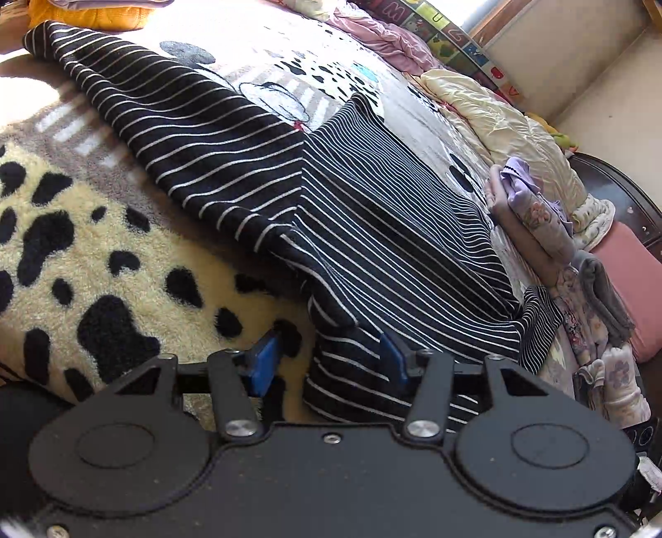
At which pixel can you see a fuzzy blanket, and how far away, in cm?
[95, 265], 11.4 cm

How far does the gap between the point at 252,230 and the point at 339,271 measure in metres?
0.066

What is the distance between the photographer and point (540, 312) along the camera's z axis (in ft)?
1.358

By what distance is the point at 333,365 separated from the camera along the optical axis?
0.140m

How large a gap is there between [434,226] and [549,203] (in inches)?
19.16

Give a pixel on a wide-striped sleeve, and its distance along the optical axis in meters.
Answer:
[173, 137], 0.162 meters

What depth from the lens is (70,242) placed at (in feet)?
0.358

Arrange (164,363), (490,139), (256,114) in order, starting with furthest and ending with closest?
(490,139) > (256,114) > (164,363)

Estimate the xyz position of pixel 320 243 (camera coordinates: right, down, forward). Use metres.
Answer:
(-0.007, -0.015, 0.197)

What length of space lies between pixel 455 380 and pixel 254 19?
0.713m

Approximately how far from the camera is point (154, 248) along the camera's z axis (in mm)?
137

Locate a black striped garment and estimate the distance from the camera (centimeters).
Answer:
(372, 215), 24.6 centimeters

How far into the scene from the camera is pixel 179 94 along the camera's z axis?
17.9cm

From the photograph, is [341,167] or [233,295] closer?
[233,295]

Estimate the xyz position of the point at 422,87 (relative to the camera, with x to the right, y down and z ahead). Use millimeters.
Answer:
(368, -730, 1066)

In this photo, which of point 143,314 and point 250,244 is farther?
point 250,244

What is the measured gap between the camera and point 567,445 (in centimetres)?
4.4

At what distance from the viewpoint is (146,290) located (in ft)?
0.413

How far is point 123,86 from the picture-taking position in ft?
0.532

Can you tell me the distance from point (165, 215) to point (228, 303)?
6.1cm
